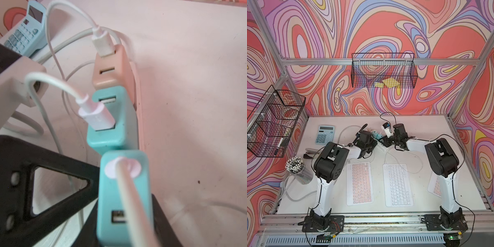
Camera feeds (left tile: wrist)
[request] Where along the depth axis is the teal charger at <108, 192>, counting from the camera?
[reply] 7.1 cm.
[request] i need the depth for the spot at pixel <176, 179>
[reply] 12.6 cm.
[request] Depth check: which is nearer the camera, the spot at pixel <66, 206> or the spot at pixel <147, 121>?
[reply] The spot at pixel <66, 206>.
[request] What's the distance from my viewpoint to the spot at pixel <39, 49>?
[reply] 31.9 cm.
